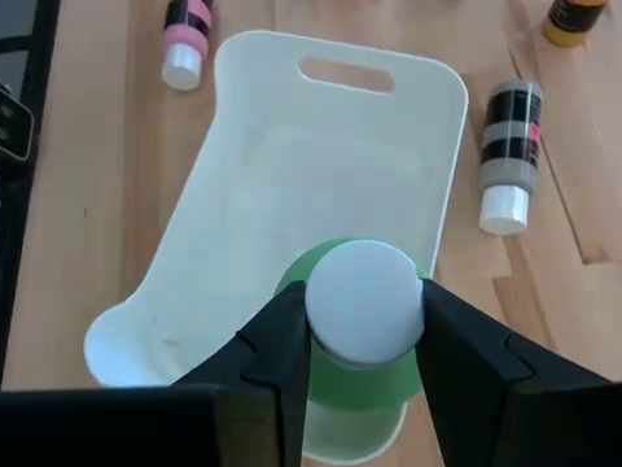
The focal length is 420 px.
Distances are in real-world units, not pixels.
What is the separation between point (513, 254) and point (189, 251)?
19.7cm

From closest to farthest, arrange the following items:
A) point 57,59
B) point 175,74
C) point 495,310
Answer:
point 495,310 < point 175,74 < point 57,59

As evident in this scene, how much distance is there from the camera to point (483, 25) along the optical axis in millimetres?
319

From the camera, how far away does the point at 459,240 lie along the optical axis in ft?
0.860

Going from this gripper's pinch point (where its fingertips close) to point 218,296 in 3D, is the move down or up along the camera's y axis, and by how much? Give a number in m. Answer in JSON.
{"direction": "down", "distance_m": 0.021}

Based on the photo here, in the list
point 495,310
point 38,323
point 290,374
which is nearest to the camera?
point 290,374

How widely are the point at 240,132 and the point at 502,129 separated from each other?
0.165 meters

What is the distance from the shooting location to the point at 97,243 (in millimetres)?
288

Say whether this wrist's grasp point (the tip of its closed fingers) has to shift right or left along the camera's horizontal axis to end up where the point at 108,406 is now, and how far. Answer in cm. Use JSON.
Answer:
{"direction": "left", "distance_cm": 3.3}

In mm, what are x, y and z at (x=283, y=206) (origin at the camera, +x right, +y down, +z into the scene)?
(-18, -18, 280)

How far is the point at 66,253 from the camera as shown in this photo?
0.287m

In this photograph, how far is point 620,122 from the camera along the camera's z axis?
0.278 meters

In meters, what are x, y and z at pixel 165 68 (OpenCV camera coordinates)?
(-0.104, -0.118, 0.306)

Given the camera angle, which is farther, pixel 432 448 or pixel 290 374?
pixel 432 448

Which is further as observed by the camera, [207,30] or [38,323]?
[207,30]

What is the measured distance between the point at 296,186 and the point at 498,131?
5.21 inches

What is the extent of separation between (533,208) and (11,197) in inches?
14.09

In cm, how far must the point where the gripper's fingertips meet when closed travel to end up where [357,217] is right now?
16.6

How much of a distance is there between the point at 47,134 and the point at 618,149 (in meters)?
0.410

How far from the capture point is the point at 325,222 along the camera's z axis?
272mm

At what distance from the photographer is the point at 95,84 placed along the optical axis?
33.9 cm

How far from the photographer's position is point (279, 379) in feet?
0.203

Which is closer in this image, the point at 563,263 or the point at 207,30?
the point at 563,263

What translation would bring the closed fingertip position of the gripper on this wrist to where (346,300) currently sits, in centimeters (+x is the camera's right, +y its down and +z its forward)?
(-0.8, -0.3, -1.8)

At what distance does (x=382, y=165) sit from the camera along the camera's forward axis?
28.0 centimetres

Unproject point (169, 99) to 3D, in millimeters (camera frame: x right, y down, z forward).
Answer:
(-108, -102, 326)

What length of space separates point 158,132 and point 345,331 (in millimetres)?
273
